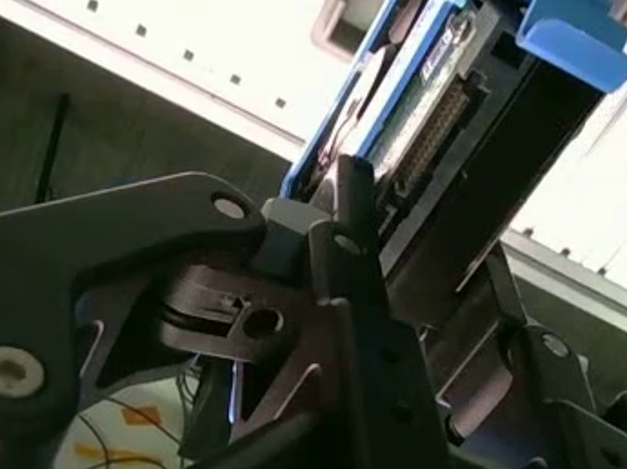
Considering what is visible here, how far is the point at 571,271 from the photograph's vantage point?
0.632 metres

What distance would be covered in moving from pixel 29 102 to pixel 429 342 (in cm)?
150.4

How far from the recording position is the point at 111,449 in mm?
1736

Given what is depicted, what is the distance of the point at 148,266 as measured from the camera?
0.097 meters

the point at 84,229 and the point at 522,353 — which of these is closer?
the point at 84,229

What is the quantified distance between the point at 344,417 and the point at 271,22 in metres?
0.515

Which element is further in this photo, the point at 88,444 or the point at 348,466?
the point at 88,444

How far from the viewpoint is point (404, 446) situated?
0.080m

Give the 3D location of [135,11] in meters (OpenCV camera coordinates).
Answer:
(-0.136, -0.170, 0.571)

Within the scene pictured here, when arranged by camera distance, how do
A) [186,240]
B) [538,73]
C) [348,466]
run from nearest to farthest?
[348,466], [186,240], [538,73]

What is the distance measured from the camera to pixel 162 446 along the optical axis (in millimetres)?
1712

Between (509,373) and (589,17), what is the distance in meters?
0.062

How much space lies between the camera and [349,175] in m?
0.143

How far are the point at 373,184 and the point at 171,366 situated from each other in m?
0.055

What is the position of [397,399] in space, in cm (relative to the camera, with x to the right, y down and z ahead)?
(1.0, 2.0, 8.7)

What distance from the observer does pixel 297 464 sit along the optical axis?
79mm

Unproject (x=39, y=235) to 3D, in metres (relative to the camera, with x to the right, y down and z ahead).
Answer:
(-0.034, 0.000, 0.091)

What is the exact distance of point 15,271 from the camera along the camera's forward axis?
83 mm

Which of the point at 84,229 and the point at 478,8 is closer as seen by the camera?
the point at 84,229

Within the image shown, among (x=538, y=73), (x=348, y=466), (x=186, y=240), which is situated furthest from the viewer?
(x=538, y=73)

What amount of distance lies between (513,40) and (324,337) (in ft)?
0.220

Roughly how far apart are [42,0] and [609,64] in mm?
543

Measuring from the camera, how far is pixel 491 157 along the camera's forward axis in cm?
13.2
